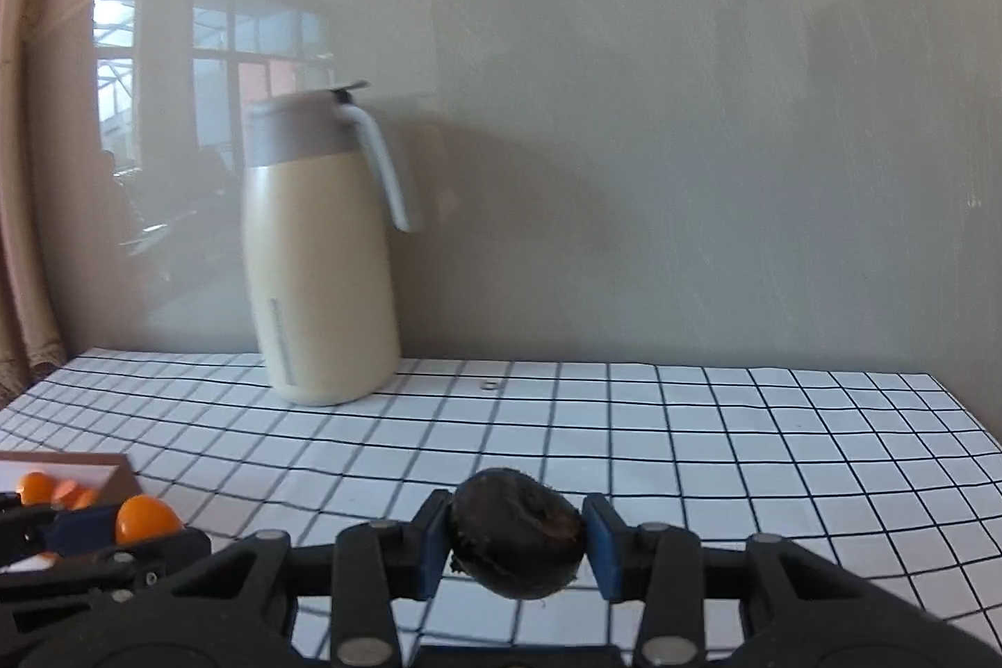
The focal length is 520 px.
Question: If the wrist camera were aimed at the small orange fruit located at (143, 516), which way should it pan to aim at the dark fruit located at (518, 538), right or left? Return JSON.
Answer: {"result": "right"}

Question: To widen the gap between the small orange fruit located at (143, 516) and the dark fruit located at (518, 538), which way in the picture should the small orange fruit located at (143, 516) be slid, right or left? Return JSON.
Answer: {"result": "left"}

